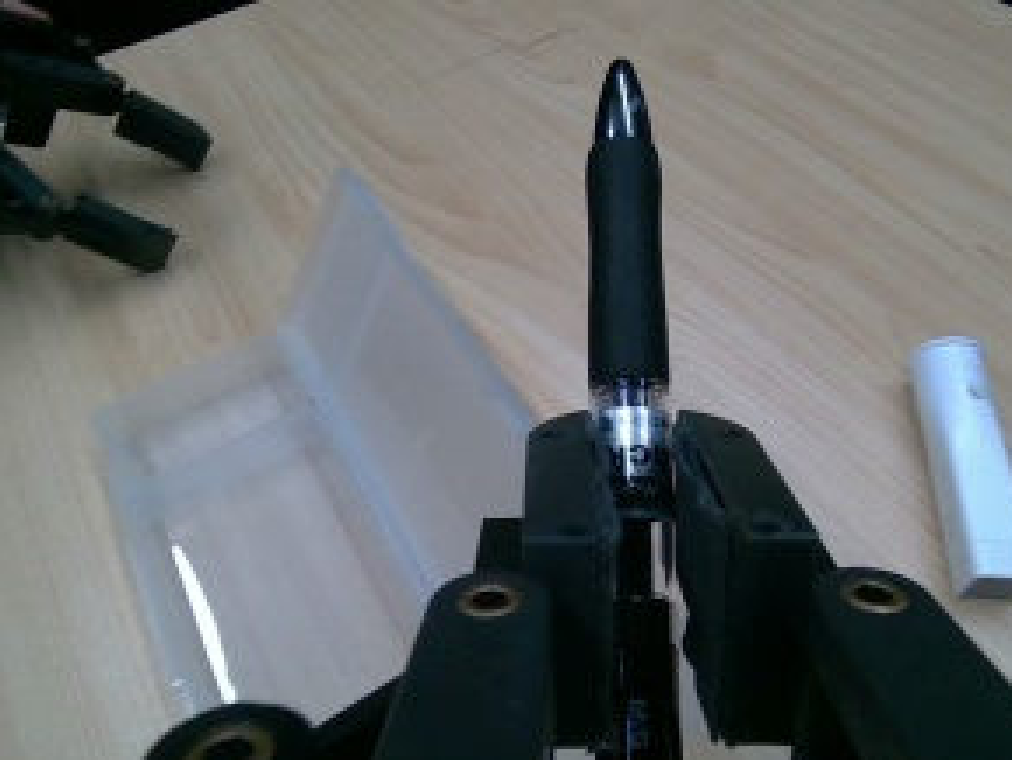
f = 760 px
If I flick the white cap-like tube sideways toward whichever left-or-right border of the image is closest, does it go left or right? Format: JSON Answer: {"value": "right"}
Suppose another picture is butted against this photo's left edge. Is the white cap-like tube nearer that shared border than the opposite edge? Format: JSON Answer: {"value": "no"}
